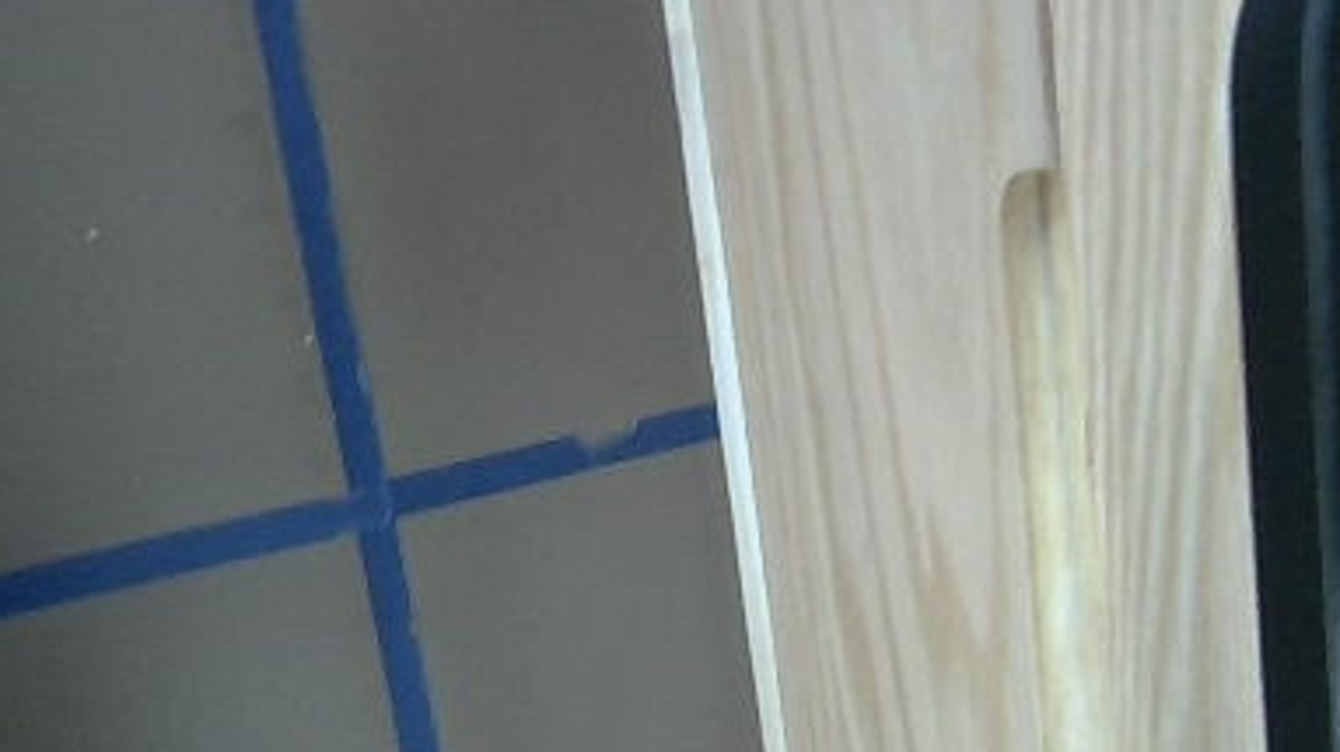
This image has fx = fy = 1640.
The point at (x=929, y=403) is 4.4 inches above the work surface.
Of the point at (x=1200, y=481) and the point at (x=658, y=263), the point at (x=658, y=263) is lower.
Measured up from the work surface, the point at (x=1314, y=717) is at 9.6 inches.
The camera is 15.0 inches above the work surface.
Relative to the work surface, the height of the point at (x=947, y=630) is 4.2 inches.
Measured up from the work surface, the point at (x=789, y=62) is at 2.7 inches.
